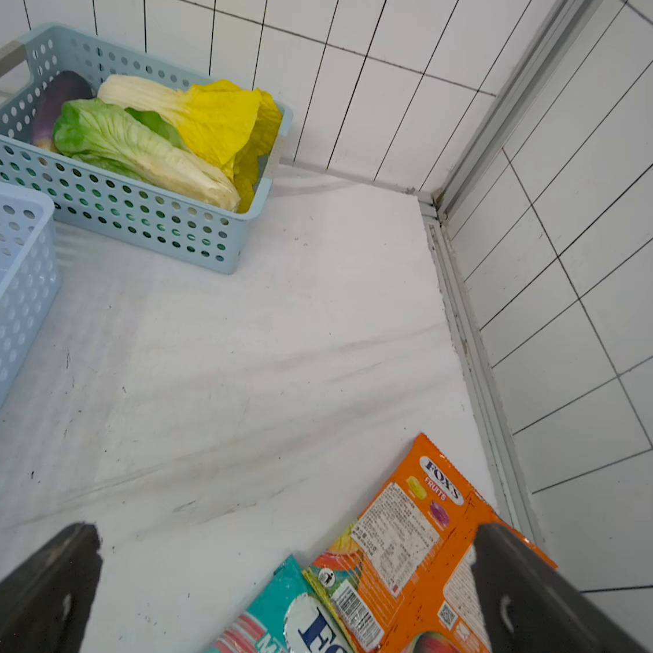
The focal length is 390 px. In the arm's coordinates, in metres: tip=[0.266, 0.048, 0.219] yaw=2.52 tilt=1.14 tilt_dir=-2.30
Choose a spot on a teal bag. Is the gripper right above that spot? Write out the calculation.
Teal bag: pixel (287, 634)
Where the gripper would land: (213, 611)
Gap right in the picture ≈ 0.046 m
Gap up in the picture ≈ -0.011 m
Picture right, in the arm's axes = (cos(yaw), sin(yaw)) = (cos(2.52), sin(2.52)) = (-0.813, 0.582)
Picture up, in the arm's axes = (-sin(yaw), cos(yaw)) = (-0.582, -0.813)
Move = gap right × picture right + gap up × picture up = 0.046 × (-0.813, 0.582) + (-0.011) × (-0.582, -0.813) = (-0.031, 0.036) m
Target = tip + move = (0.266, 0.048) + (-0.031, 0.036) = (0.235, 0.084) m
Distance to move = √((-0.031)² + 0.036²) = 0.048 m
Lined up (within 0.02 m)? 0.048 ≥ 0.02, so no
